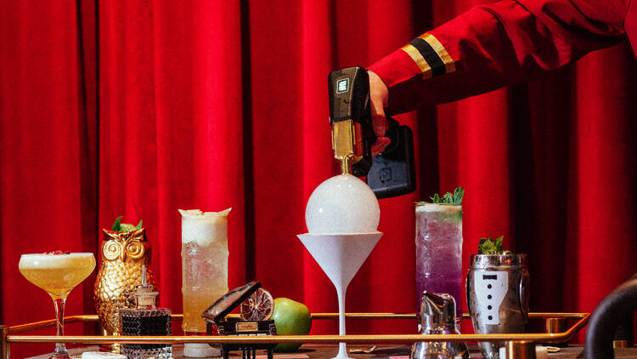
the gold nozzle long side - 0.06 m
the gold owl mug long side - 0.16 m
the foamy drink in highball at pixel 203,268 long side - 0.19 m
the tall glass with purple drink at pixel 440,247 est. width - 0.06 m
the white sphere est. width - 0.08 m
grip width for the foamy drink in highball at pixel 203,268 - 0.06 m
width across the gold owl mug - 0.08 m
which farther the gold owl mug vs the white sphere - the gold owl mug
